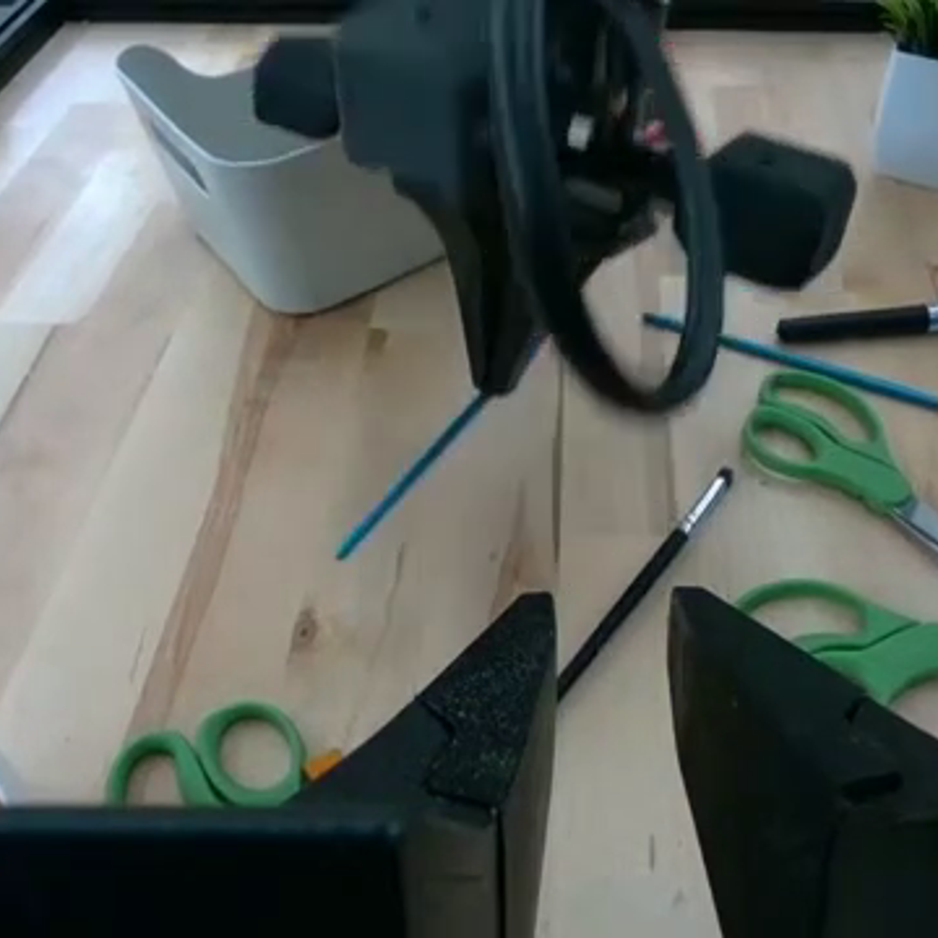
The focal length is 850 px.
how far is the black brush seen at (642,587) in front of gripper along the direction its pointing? 16.2 cm.
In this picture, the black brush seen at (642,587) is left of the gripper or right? Right.
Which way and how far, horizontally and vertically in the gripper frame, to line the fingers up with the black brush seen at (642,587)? Right by 2.5 cm, down by 7.8 cm.
